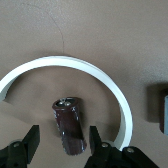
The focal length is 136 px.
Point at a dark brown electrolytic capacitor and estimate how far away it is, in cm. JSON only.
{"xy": [69, 126], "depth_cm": 14.5}
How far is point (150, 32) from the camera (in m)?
0.14
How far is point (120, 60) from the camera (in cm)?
14.6
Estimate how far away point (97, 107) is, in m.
0.17
